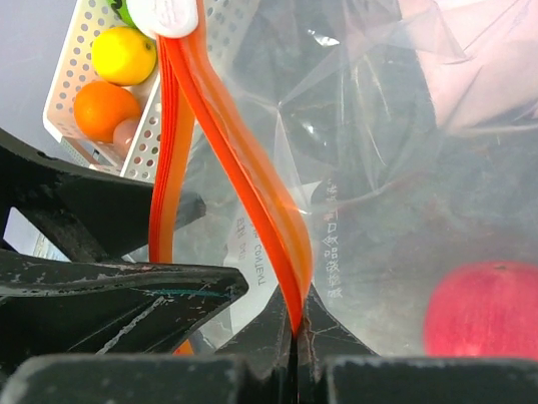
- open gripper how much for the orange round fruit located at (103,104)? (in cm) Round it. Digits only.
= 7
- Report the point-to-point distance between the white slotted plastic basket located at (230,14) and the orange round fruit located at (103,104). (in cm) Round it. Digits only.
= 19
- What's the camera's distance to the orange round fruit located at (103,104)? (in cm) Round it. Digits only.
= 46
